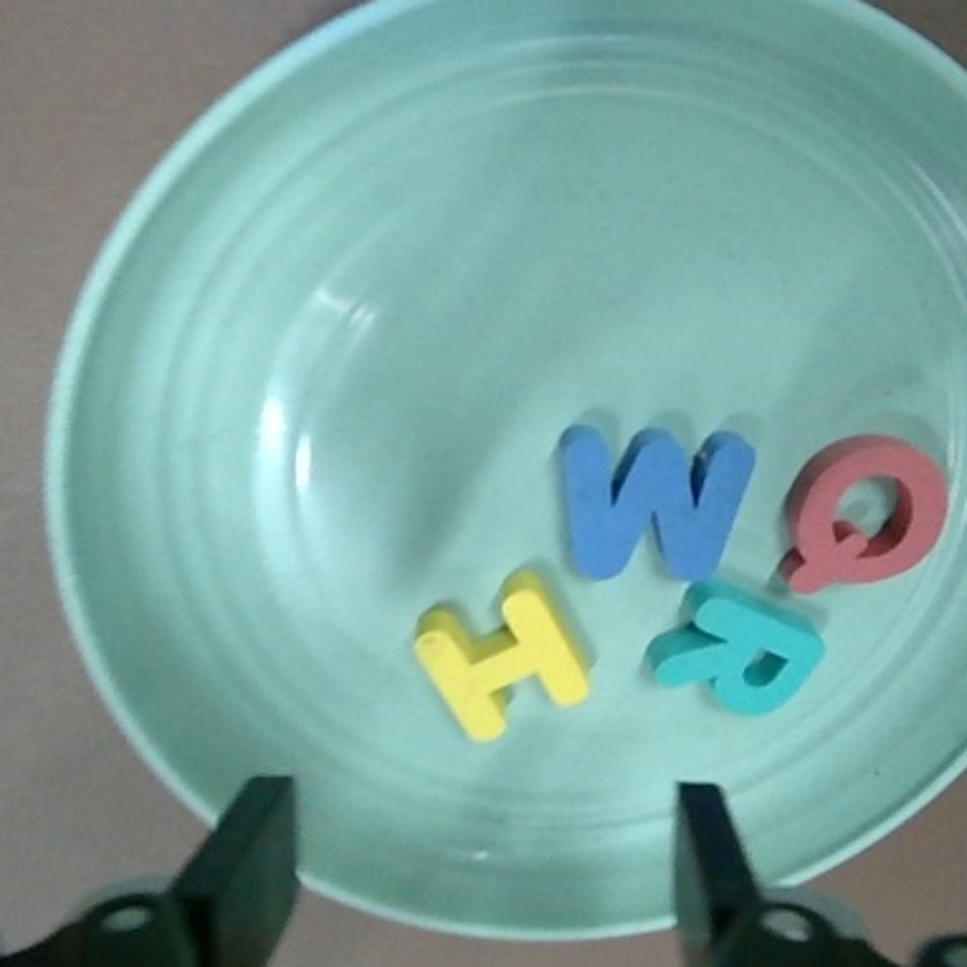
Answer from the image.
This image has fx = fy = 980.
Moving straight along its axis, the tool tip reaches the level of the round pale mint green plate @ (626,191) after 2.6 centimeters.
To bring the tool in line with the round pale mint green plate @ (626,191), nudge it right.
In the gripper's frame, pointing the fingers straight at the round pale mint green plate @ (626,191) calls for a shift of 2.5 centimeters right and 11.5 centimeters up.
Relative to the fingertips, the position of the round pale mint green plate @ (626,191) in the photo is higher.
